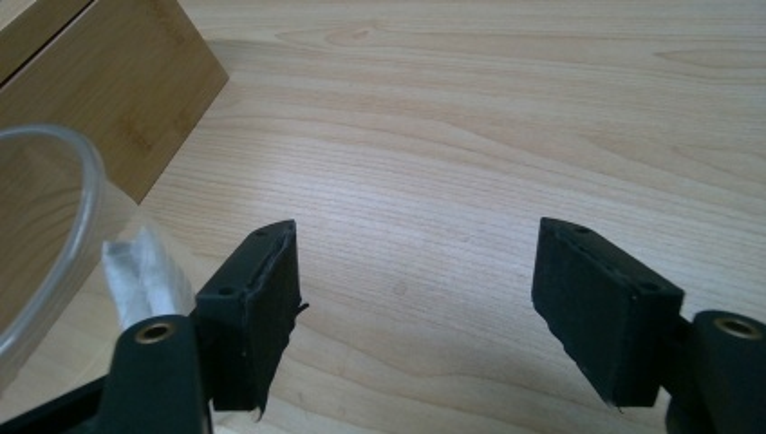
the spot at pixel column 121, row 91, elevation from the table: 4 cm.
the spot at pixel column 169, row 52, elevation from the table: 4 cm.
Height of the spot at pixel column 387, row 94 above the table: 0 cm.
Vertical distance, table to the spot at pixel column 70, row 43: 7 cm.
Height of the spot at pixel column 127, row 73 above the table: 5 cm.
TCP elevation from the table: 4 cm.
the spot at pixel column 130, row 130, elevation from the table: 3 cm.
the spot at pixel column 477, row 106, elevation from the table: 0 cm.
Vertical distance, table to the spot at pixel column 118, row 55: 5 cm.
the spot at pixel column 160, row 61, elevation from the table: 4 cm.
